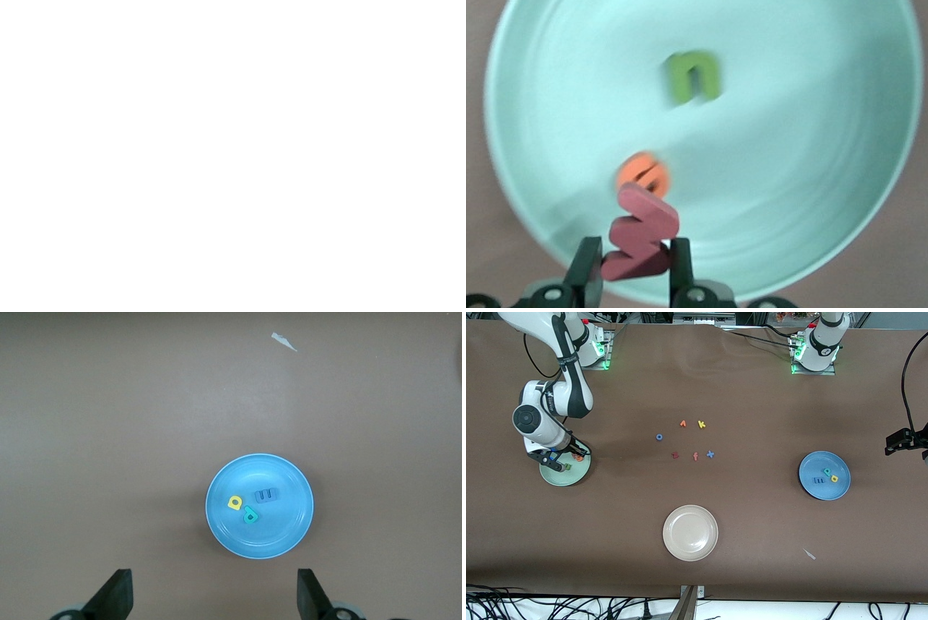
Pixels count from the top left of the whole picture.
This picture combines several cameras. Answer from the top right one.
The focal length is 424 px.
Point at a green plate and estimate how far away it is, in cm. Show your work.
Pixel: (805, 11)
Edge pixels: (494, 33), (918, 122)
Apparent span = √((918 - 494)² + (122 - 33)²) = 433 px
Real span ≈ 19.7 cm
Depth = focal length × real span / apparent span = 424 × 19.7 / 433 = 19.3 cm
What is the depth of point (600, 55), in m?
0.197
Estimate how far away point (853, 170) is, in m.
0.220
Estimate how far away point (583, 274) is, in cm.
13.1
